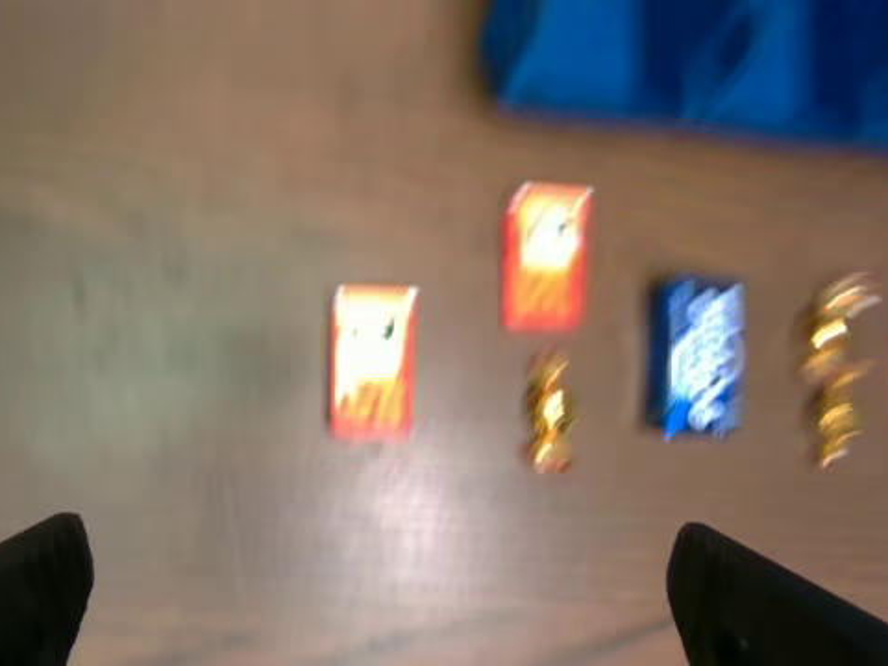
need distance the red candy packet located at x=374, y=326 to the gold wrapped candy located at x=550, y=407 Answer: Roughly 0.100m.
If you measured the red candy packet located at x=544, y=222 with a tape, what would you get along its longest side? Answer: Roughly 0.076m.
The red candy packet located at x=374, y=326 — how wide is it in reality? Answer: Roughly 0.040m.
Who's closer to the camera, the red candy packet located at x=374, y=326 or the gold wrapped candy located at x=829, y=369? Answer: The red candy packet.
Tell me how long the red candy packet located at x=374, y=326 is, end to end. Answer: Roughly 0.074m.
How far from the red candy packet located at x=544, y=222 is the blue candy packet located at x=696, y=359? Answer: Roughly 0.106m.
